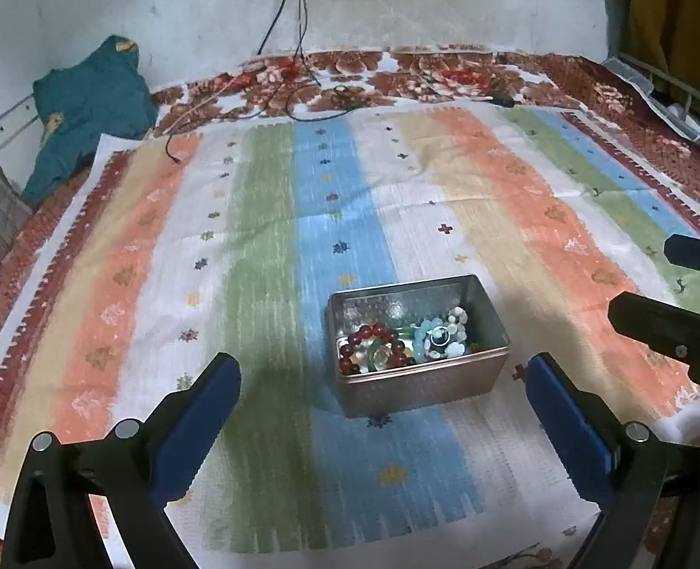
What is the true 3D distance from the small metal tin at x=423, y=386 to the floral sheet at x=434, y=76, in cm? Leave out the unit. 92.3
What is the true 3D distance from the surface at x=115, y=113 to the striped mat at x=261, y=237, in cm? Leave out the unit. 68.9
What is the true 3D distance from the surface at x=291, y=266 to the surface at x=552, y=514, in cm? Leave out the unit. 38.2
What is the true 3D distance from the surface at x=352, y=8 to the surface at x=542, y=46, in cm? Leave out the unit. 70.5
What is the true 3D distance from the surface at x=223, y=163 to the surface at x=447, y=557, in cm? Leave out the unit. 68.5
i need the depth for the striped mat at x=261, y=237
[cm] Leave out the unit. 47.0
